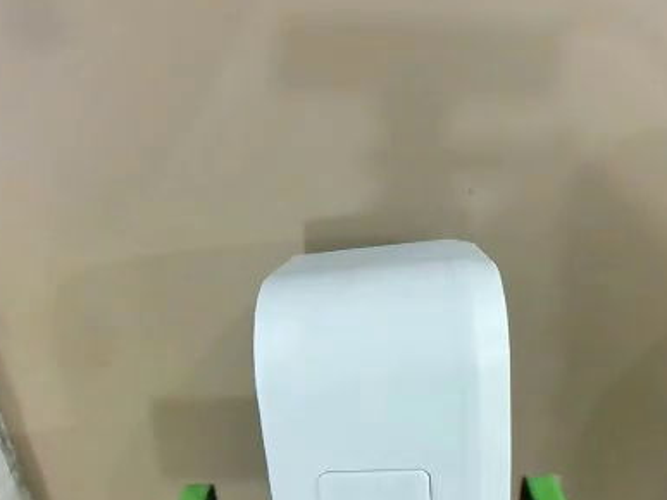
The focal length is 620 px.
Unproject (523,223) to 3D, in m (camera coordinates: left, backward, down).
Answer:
(-0.054, -0.173, -0.008)

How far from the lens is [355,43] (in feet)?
0.561

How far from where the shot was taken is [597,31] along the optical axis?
0.165 metres

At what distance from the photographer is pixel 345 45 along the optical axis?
0.171 m

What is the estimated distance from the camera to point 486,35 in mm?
168

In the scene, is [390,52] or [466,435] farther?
[390,52]

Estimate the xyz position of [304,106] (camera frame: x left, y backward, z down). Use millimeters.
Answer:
(8, -174, -41)

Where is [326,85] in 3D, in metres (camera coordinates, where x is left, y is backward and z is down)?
(0.002, -0.173, -0.046)

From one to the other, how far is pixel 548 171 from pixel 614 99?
0.030m

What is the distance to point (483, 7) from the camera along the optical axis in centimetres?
16.7

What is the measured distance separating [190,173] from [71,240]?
4.4 centimetres

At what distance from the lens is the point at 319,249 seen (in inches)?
7.02

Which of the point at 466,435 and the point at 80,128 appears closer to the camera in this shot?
the point at 466,435

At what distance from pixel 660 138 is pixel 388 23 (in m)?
0.086

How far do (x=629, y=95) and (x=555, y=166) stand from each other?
3.2cm

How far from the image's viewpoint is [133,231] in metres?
0.182

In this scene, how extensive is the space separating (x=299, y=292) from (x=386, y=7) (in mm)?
95

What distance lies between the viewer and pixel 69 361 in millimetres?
188

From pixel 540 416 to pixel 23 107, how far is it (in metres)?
0.188

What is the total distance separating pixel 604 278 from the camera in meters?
0.173
